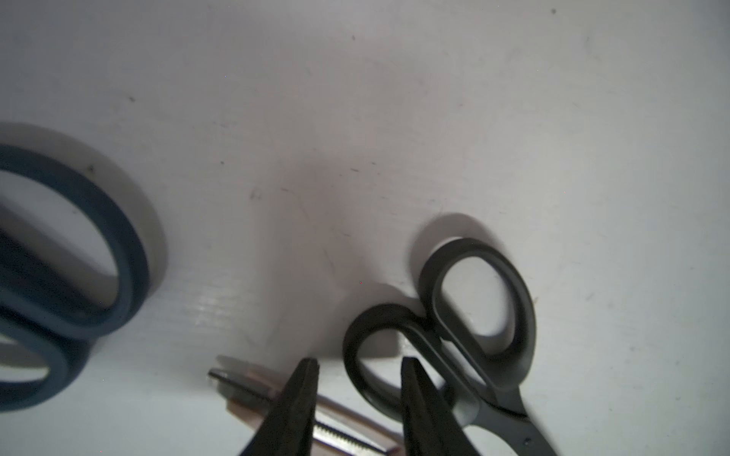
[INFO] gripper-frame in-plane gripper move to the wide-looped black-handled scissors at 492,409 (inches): 2.2 right, 1.1 down
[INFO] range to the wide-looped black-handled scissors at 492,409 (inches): 4.3
